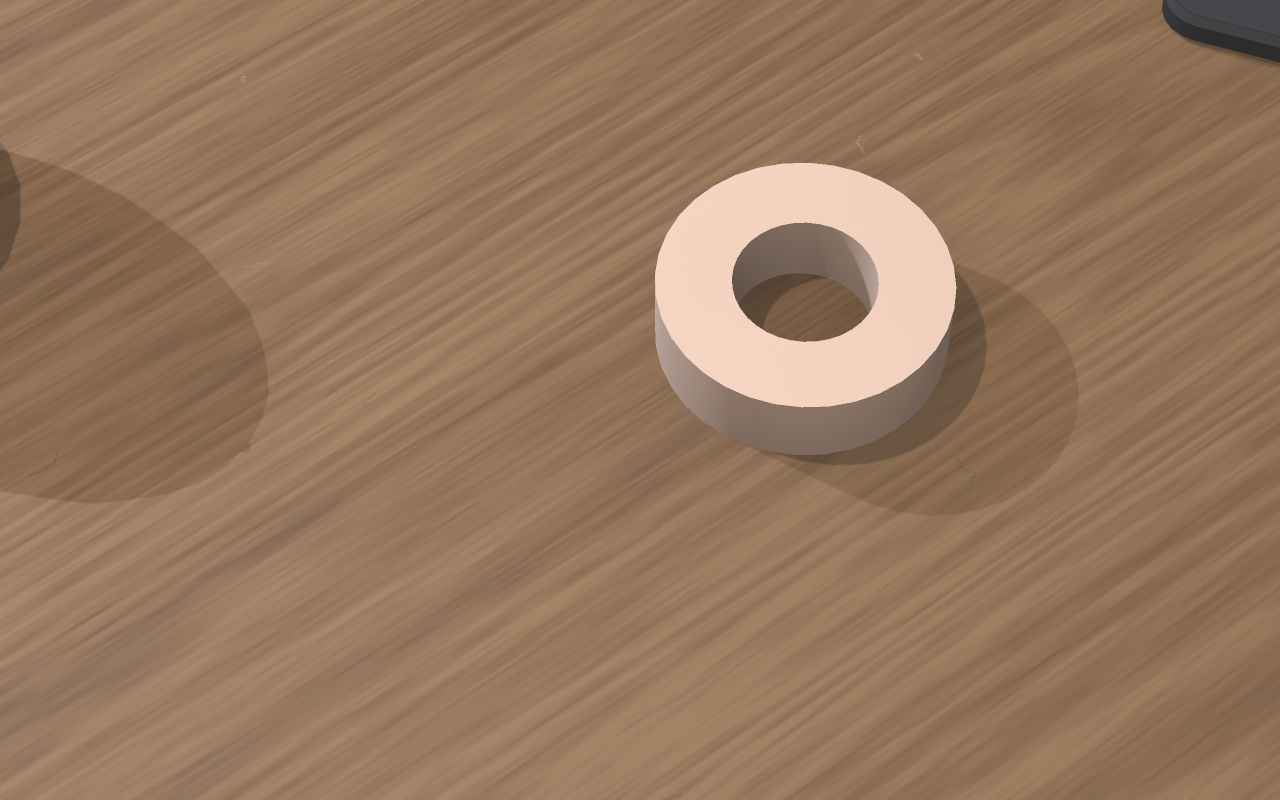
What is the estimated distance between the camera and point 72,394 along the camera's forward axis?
0.606 meters

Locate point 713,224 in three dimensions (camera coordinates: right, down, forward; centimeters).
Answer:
(1.6, -3.9, 60.7)

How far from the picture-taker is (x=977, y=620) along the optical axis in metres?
0.573

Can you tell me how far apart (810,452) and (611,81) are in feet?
0.374

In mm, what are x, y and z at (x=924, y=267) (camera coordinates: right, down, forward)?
(62, -29, 600)

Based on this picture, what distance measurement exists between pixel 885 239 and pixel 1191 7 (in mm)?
109

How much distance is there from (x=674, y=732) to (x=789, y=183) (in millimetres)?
130

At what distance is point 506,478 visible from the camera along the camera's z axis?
59.3cm

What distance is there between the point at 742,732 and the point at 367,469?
10.2 centimetres

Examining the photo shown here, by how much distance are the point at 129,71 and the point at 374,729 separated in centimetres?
18.7

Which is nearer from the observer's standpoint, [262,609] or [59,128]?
[262,609]

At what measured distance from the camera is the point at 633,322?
2.020 feet

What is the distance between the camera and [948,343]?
23.77 inches

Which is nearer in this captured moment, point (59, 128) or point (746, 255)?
point (746, 255)

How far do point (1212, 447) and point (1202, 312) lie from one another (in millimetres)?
36

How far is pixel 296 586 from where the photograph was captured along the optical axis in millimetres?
579

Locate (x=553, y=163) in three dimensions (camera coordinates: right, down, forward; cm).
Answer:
(-2.0, -5.5, 64.1)

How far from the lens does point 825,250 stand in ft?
2.014

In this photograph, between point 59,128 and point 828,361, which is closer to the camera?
point 828,361

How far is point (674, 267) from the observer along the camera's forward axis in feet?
1.970

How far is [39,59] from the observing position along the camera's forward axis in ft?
2.161
